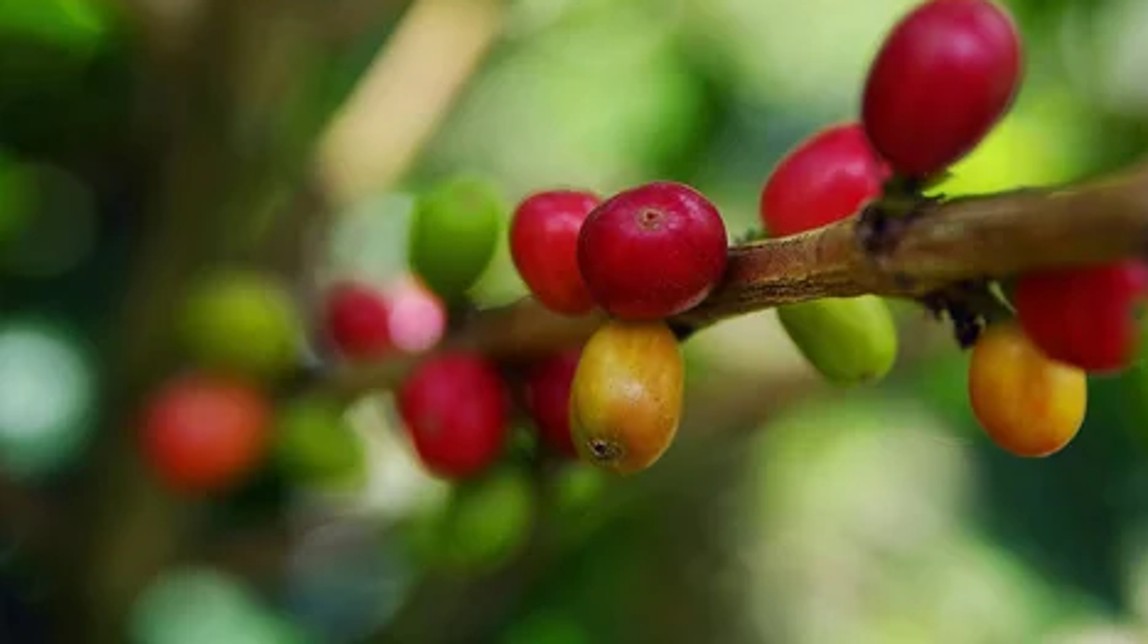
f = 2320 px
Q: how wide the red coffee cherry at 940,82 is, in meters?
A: 0.011 m
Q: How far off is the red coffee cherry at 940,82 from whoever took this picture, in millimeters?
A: 190 mm
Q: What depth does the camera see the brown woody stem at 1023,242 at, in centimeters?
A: 17.6 cm
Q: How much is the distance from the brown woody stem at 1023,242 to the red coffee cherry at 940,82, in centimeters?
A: 1.9 cm
